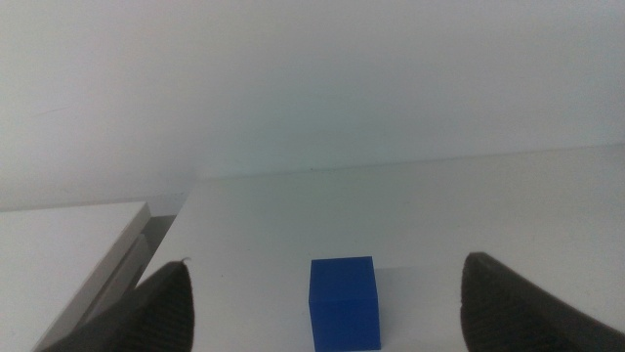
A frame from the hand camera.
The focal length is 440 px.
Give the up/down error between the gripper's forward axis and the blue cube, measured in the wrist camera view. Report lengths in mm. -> 122 down
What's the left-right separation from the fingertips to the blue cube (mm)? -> 19 to the right
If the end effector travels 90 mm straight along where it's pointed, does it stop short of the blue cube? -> yes
